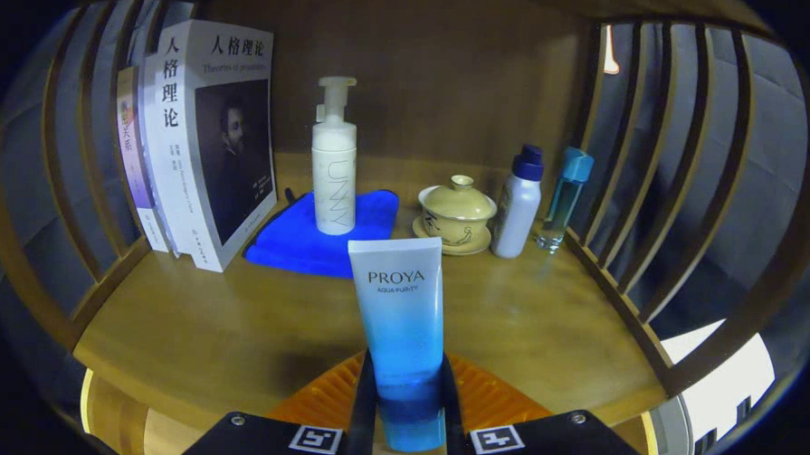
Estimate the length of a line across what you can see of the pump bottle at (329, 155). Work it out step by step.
Real size: about 4.1 cm
Opposite edges: (311, 155), (356, 155)
Apparent size = 356 - 311 = 45 px
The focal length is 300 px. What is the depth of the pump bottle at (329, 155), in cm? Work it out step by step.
Depth = focal length * real size / apparent size = 300 * 4.1 / 45 = 27.3 cm
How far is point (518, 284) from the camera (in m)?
0.278
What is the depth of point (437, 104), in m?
0.324
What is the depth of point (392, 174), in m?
0.376
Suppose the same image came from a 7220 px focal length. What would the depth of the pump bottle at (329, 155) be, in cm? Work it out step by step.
Depth = focal length * real size / apparent size = 7220 * 4.1 / 45 = 657.8 cm
